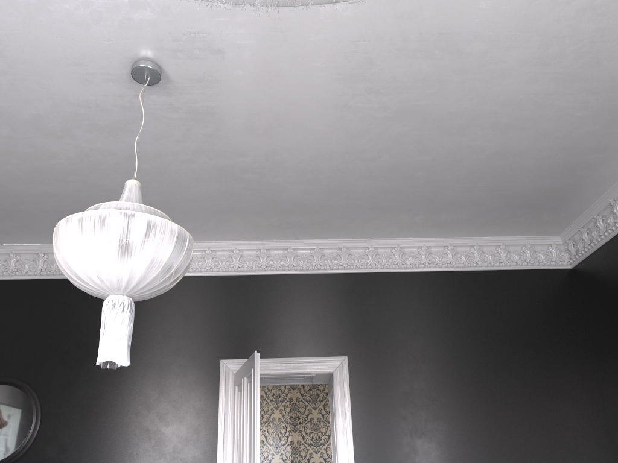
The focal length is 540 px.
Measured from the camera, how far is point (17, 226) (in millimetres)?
5777

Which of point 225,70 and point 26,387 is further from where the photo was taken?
point 26,387

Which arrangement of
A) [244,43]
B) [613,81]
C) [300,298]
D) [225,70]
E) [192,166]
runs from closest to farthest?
[244,43] < [225,70] < [613,81] < [192,166] < [300,298]

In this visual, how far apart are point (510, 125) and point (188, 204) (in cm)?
314

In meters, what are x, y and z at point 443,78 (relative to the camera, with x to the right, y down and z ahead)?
(0.98, -1.20, 3.89)

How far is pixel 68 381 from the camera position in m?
5.69

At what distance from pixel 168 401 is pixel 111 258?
10.8ft

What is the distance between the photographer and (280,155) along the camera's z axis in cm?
472

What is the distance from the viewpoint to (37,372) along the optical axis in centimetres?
572

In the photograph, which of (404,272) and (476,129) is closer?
(476,129)

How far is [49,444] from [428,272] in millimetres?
4497

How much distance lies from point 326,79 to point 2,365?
4.62 m

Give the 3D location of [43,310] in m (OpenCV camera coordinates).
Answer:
(-2.97, 0.77, 6.00)

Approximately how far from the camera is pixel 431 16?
133 inches

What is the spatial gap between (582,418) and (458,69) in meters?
4.12

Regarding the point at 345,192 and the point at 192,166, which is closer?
the point at 192,166

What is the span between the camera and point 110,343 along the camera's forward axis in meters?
2.83

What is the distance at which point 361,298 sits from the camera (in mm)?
6209

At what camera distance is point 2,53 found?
3.53 meters

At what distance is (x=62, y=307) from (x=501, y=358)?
496cm

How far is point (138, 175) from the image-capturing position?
4934 mm

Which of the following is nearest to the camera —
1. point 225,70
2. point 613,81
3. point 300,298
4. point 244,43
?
point 244,43

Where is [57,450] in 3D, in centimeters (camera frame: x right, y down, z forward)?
(-255, 210, 541)
